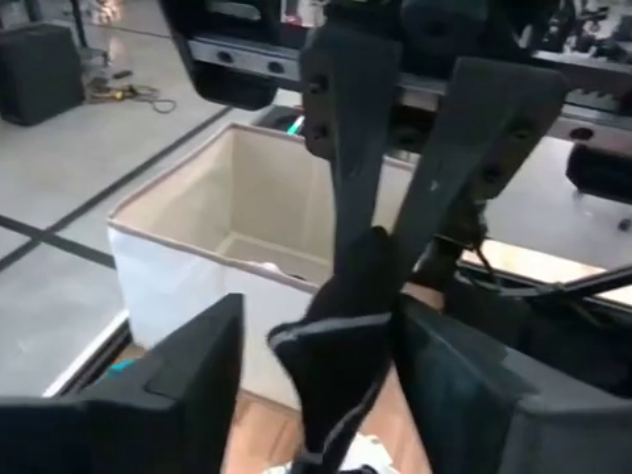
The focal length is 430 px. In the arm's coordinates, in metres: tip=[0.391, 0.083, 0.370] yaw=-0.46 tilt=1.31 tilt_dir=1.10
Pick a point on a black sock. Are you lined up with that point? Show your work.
Black sock: pixel (353, 328)
Where the gripper would land, going straight down: (322, 315)
Offset right in the image ~ 0.008 m
Offset up in the image ~ -0.006 m
Image right, in the arm's axes = (cos(yaw), sin(yaw)) = (cos(-0.46), sin(-0.46)) = (0.896, -0.444)
Image up, in the arm's axes = (-sin(yaw), cos(yaw)) = (0.444, 0.896)
Move = offset right * image right + offset up * image up = 0.008 * (0.896, -0.444) + (-0.006) * (0.444, 0.896) = (0.005, -0.009) m
New position = tip + move = (0.391, 0.083) + (0.005, -0.009) = (0.396, 0.074) m
Distance to move = sqrt(0.005**2 + (-0.009)**2) = 0.010 m
Lined up (within 0.02 m)? 0.010 < 0.02, so yes
